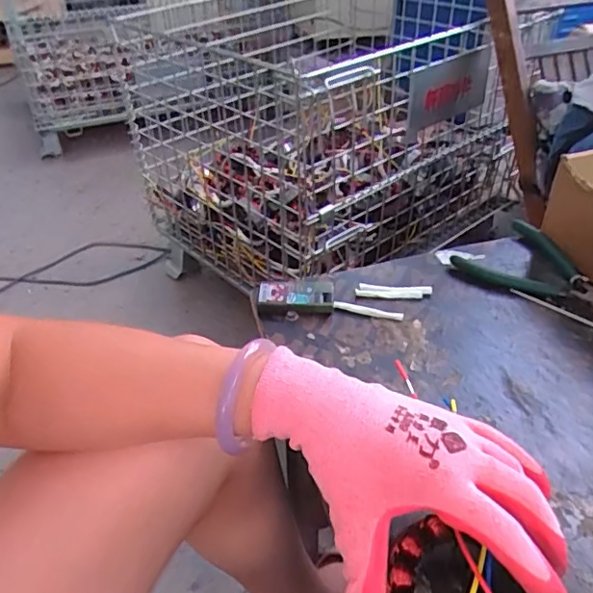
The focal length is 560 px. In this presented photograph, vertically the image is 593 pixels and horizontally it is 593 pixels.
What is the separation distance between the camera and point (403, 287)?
0.518 m

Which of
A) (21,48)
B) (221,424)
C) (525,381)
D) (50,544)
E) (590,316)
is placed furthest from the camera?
(21,48)

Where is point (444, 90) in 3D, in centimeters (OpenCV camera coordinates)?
(29.0, -40.5, 109.8)

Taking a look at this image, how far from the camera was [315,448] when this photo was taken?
0.975ft

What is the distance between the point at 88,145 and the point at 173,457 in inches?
77.60

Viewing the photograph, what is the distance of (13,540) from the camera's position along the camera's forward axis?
0.352 metres

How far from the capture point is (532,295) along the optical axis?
51.0 centimetres

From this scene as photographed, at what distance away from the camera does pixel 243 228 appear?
119.2 centimetres

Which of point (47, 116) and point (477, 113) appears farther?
point (47, 116)

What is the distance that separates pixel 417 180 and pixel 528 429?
857 millimetres

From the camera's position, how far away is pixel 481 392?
42.6 centimetres

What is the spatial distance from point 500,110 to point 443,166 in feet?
0.681

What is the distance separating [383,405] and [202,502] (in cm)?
16.9

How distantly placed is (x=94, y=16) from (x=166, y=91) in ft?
3.711

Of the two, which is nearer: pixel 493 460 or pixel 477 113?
pixel 493 460

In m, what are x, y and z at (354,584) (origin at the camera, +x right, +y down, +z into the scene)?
(0.029, 0.144, 0.280)

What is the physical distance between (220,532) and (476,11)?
1278 mm

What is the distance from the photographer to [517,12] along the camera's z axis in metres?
1.153

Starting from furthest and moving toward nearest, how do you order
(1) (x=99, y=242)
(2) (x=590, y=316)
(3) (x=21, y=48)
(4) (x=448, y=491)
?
(3) (x=21, y=48), (1) (x=99, y=242), (2) (x=590, y=316), (4) (x=448, y=491)

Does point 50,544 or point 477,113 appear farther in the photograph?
point 477,113

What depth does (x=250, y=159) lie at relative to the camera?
1.408 meters

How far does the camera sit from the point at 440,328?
47.9cm

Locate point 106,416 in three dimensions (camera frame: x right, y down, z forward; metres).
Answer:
(-0.111, 0.070, 0.328)
